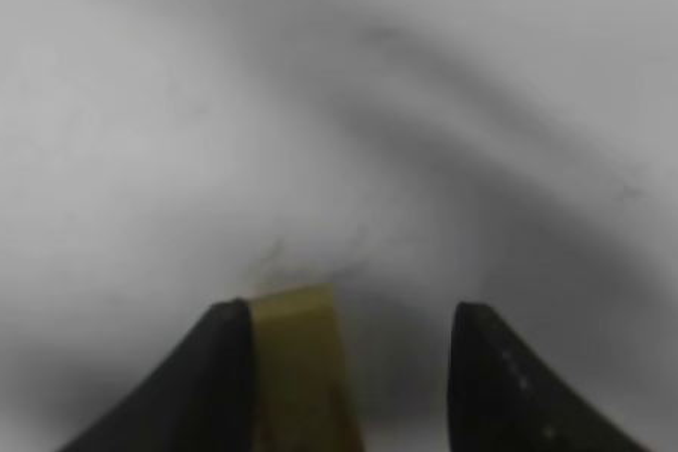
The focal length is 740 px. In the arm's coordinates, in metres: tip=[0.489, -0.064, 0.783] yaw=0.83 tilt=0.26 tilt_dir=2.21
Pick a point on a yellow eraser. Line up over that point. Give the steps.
Yellow eraser: pixel (301, 389)
Going straight down, the gripper lands at: (344, 344)
Gap right in the picture ≈ -0.007 m
Gap up in the picture ≈ -0.007 m
Picture right, in the arm's axes = (cos(yaw), sin(yaw)) = (cos(0.83), sin(0.83)) = (0.675, 0.738)
Picture up, in the arm's axes = (-sin(yaw), cos(yaw)) = (-0.738, 0.675)
Move = gap right × picture right + gap up × picture up = -0.007 × (0.675, 0.738) + (-0.007) × (-0.738, 0.675) = (0.000, -0.010) m
Target = tip + move = (0.489, -0.064) + (0.000, -0.010) = (0.489, -0.074) m
Length of the move = √(0.000² + (-0.010)²) = 0.010 m
Lined up before the move (within 0.02 m)? 0.010 < 0.02, so yes
